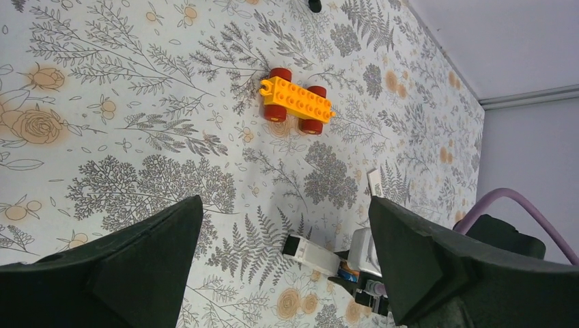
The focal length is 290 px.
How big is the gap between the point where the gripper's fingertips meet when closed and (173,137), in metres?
0.191

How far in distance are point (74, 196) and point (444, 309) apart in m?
0.275

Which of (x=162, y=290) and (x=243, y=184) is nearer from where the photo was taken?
(x=162, y=290)

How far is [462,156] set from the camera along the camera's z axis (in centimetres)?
77.7

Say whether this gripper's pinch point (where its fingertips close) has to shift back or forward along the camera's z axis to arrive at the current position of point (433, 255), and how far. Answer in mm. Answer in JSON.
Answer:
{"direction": "back", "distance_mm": 64}

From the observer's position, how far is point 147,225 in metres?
0.101

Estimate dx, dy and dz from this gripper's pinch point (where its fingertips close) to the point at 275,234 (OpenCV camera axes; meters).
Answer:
(-0.017, 0.067, 0.225)

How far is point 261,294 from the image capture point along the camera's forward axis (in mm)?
360

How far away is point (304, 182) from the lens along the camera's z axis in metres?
0.407

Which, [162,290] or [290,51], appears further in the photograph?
[290,51]

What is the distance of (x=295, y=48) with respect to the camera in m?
0.400

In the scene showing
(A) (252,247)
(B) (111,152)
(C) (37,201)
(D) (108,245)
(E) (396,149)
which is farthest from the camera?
(E) (396,149)

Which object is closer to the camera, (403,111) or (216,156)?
(216,156)

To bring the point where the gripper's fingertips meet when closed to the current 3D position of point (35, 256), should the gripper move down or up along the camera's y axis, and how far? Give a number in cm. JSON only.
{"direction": "down", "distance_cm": 5.1}

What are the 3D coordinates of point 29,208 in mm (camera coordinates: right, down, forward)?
(-201, 32, 223)

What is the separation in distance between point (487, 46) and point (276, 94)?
25.21 inches

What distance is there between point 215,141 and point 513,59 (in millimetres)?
786

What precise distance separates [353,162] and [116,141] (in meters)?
0.337

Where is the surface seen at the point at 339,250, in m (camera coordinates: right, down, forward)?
(0.074, 0.128, 0.452)

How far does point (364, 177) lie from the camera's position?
1.624 ft

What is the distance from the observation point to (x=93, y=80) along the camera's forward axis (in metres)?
0.250

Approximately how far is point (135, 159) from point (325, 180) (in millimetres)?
255

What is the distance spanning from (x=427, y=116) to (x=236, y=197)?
0.505 m

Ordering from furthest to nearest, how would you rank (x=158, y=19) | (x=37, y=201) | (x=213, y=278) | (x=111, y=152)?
(x=213, y=278), (x=158, y=19), (x=111, y=152), (x=37, y=201)

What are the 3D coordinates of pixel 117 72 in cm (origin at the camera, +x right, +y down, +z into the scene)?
(-15.6, -8.6, 26.2)

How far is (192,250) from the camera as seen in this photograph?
0.135 metres

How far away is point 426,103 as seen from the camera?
0.646m
